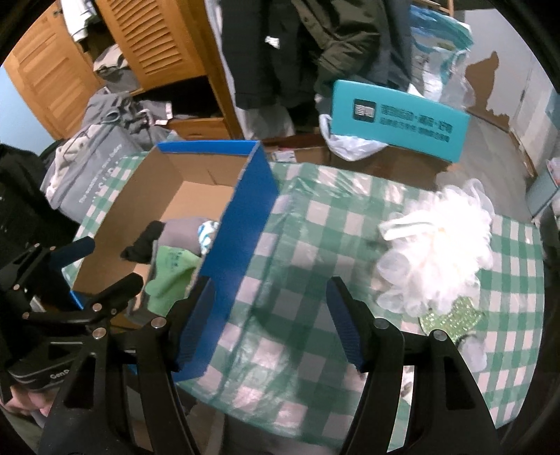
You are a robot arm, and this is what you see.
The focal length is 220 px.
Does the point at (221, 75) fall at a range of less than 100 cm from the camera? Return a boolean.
true
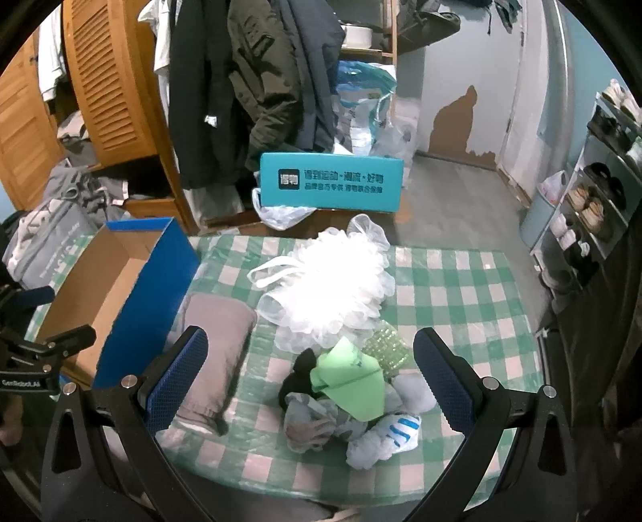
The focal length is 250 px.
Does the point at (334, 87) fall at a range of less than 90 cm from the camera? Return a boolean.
true
